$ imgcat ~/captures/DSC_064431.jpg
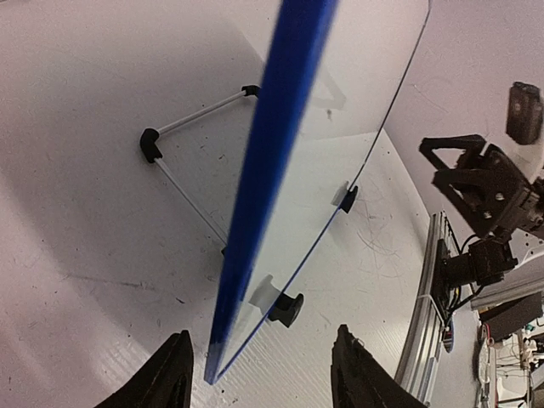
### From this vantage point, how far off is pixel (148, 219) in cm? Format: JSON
{"answer_cm": 17.3}

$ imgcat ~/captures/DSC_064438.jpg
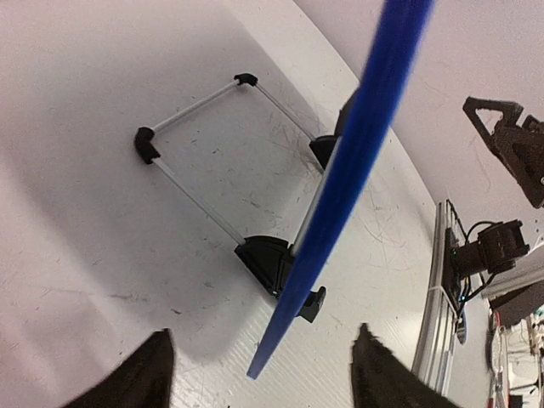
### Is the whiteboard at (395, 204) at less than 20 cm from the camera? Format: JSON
{"answer": false}

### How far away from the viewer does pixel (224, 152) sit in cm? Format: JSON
{"answer_cm": 22.3}

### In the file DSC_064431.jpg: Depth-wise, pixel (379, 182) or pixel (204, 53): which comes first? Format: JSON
{"answer": "pixel (204, 53)"}

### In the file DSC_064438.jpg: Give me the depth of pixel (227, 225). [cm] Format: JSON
{"answer_cm": 19.6}

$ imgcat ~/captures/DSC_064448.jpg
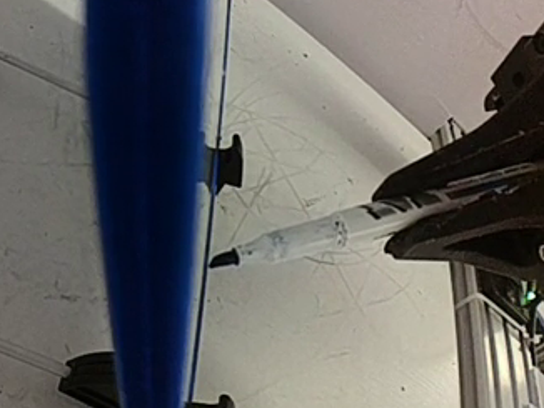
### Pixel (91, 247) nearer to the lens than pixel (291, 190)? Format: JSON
{"answer": true}

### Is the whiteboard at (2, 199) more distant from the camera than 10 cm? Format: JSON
{"answer": true}

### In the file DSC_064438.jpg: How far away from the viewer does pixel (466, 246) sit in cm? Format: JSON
{"answer_cm": 44.7}

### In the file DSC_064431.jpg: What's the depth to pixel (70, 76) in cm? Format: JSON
{"answer_cm": 16.5}

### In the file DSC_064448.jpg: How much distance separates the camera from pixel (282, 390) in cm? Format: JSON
{"answer_cm": 27.7}

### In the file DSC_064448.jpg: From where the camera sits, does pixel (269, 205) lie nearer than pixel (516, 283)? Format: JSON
{"answer": true}

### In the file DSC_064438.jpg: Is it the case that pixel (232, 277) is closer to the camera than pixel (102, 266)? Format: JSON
{"answer": false}

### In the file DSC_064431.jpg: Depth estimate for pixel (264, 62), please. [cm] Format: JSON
{"answer_cm": 35.0}

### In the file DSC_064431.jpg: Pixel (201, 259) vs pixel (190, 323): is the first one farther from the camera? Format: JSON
{"answer": true}

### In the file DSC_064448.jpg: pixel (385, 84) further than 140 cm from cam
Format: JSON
{"answer": false}

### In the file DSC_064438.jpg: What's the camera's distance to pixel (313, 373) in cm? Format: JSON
{"answer_cm": 18.6}

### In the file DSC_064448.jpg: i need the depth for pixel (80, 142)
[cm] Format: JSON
{"answer_cm": 28.4}

